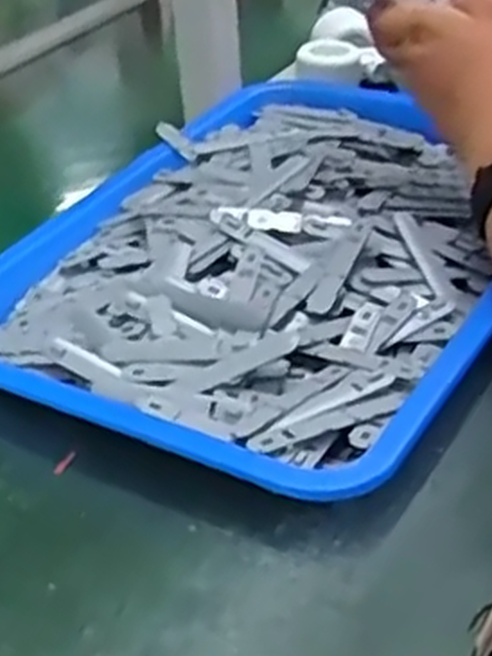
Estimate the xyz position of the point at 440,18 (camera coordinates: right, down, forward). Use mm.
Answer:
(123, -196, 682)

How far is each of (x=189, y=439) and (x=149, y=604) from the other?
91mm

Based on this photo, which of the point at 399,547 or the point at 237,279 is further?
the point at 237,279

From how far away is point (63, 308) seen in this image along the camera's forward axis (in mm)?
663

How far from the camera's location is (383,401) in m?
0.569

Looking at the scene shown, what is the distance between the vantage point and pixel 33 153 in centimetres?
182.8

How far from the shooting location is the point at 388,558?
1.697ft

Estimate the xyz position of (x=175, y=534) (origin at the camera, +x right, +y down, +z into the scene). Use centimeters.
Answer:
(-3.7, 10.9, 53.6)

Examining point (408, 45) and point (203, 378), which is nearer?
point (203, 378)

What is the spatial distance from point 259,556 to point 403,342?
6.74 inches

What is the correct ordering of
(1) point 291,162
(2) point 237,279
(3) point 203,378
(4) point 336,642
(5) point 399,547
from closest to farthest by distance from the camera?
(4) point 336,642, (5) point 399,547, (3) point 203,378, (2) point 237,279, (1) point 291,162

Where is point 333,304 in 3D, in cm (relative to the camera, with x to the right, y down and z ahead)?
(5.3, -1.4, 64.2)

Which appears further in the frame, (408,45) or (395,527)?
(408,45)

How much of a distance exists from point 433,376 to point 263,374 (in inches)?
3.70

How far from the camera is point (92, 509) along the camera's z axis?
0.554 metres

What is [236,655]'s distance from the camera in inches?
18.19

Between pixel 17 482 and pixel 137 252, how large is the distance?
0.209m

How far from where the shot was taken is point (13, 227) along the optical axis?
185.5cm

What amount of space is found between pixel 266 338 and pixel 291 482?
116 millimetres

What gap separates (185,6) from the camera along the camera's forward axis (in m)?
0.911

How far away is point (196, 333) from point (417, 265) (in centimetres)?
15.7

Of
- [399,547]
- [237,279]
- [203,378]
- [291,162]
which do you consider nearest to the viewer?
[399,547]

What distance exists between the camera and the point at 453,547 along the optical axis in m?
0.528
